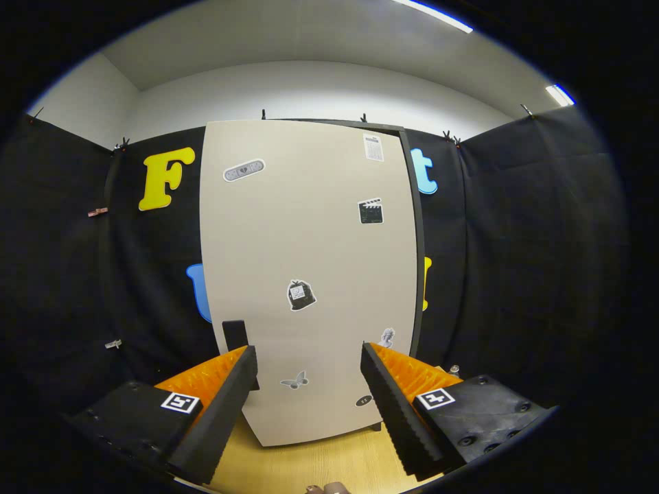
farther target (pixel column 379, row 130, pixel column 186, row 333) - Pixel column 186, row 333.
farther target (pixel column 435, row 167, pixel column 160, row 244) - Pixel column 435, row 167.
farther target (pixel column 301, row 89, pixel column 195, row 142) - Pixel column 301, row 89.
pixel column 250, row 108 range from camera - 78.3cm.
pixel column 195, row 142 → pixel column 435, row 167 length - 107.0cm.
